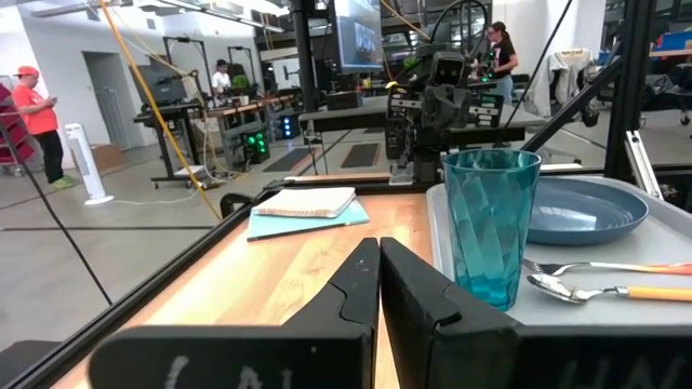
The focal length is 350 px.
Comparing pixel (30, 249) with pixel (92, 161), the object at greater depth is pixel (92, 161).
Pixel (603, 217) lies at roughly 1.7 ft from the camera.
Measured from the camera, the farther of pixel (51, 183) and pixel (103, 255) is pixel (51, 183).
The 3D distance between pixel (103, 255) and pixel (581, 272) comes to 10.4 ft.
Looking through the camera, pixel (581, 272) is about 1.4 ft away.
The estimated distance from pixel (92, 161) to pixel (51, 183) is 3.5 ft.
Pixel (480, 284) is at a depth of 1.2 ft.
